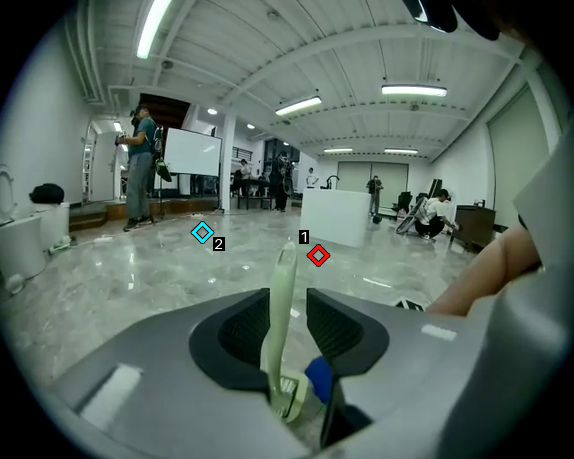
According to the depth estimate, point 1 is 3.5ft from the camera.
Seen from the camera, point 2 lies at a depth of 4.5ft.
